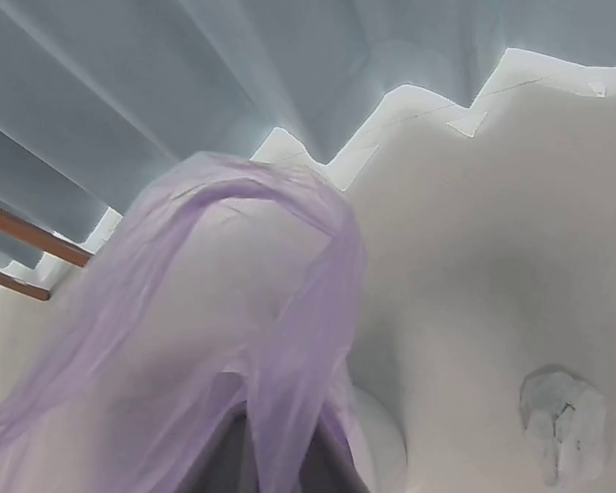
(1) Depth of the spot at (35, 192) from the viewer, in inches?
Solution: The spot at (35, 192) lies at roughly 20.7 in from the camera.
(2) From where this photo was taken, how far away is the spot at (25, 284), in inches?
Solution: Looking through the camera, the spot at (25, 284) is about 28.1 in away.
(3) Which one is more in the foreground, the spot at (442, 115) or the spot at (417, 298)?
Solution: For the spot at (442, 115) versus the spot at (417, 298), closer to the camera is the spot at (417, 298).
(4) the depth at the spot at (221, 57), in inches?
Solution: Measured from the camera, the spot at (221, 57) is 18.2 in away.
